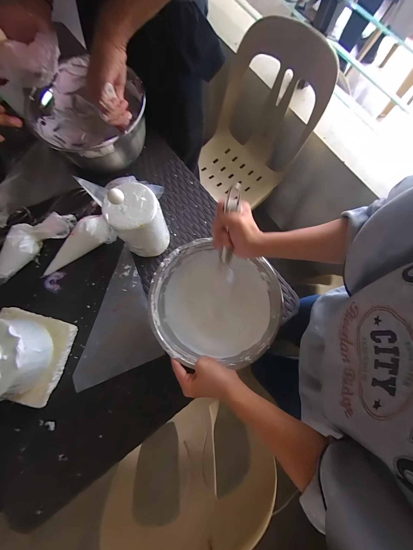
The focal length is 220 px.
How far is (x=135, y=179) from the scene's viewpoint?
1.745 feet

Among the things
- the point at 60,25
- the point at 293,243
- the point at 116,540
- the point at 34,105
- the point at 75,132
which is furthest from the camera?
the point at 60,25

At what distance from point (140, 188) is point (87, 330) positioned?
33.5 centimetres

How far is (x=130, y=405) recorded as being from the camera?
45.2 cm

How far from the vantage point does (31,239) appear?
497mm

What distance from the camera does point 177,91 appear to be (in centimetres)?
54.1

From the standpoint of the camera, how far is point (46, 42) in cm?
43.4

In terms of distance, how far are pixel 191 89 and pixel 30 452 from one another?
2.892ft

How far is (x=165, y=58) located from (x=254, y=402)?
2.301 ft

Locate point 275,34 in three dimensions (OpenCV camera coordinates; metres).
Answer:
(0.217, -0.753, 0.687)

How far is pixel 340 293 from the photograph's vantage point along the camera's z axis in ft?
1.41

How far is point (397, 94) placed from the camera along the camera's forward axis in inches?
66.87

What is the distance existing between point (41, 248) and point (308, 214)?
104.0 centimetres

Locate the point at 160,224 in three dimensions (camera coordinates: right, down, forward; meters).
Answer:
(-0.094, -0.103, 0.441)

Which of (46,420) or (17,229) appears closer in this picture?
(46,420)

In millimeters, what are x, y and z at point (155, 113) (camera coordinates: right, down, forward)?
(-134, -427, 576)

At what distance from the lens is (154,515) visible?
728 mm

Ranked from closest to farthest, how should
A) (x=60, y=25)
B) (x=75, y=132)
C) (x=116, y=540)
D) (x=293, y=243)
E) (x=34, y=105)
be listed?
(x=293, y=243) < (x=116, y=540) < (x=34, y=105) < (x=75, y=132) < (x=60, y=25)

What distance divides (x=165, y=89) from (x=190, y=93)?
0.06m

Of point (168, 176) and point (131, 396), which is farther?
point (168, 176)

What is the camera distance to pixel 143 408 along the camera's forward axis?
1.464 feet

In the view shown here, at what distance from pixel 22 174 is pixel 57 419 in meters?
0.55

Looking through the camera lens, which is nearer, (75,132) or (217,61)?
(217,61)
